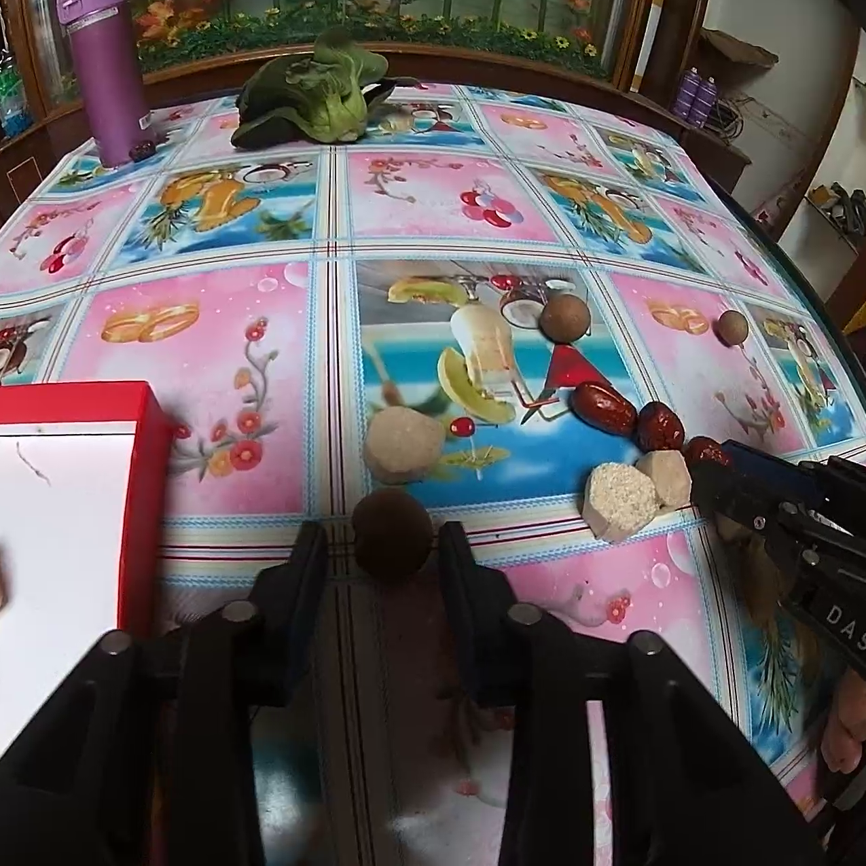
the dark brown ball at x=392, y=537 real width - 2 centimetres
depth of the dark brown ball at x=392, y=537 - 11 centimetres
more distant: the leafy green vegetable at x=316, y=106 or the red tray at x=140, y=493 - the leafy green vegetable
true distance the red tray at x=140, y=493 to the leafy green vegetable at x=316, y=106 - 29 centimetres
